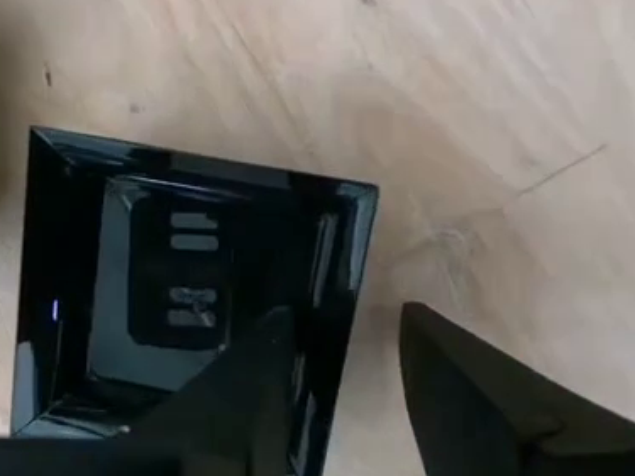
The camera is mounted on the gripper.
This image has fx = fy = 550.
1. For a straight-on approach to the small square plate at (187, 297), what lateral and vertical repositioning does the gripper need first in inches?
1.2 inches left, 0.2 inches up
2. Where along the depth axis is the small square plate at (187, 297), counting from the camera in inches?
4.3 inches
